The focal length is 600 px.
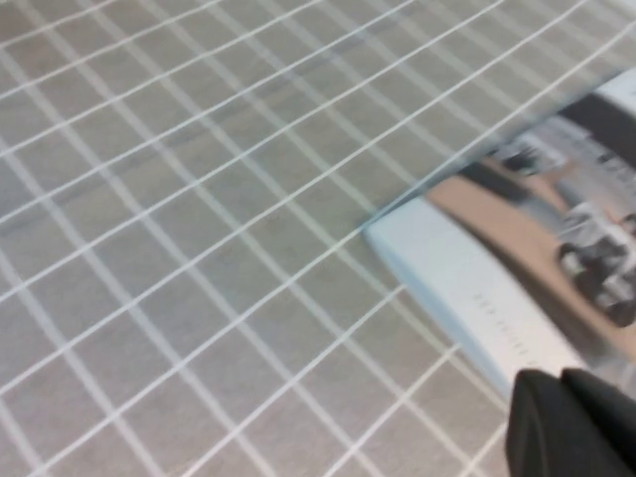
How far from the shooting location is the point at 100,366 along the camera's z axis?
323mm

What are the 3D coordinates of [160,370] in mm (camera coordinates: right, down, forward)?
(-84, 64, 325)

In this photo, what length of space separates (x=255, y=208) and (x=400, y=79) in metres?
0.17

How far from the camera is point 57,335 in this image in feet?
1.08

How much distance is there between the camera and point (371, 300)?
36.1 centimetres

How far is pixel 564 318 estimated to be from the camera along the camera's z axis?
35.9cm

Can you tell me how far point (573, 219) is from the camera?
1.300 ft

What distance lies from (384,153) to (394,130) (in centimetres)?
2.4

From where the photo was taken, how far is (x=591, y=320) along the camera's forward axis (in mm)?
364

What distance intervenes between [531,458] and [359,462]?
0.722ft

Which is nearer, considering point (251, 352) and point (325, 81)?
point (251, 352)

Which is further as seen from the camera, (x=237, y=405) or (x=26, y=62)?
(x=26, y=62)

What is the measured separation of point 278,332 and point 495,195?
17.0 cm

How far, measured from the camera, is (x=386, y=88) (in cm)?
45.5

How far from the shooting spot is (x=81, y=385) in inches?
12.47

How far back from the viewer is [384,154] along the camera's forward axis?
1.386 ft

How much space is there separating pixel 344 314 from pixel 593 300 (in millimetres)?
153

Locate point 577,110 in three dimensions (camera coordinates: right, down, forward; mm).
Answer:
(195, -105, 454)

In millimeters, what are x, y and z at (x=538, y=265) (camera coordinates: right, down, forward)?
(135, 9, 370)

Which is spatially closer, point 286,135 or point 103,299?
point 103,299

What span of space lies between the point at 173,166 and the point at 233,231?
6.4 cm
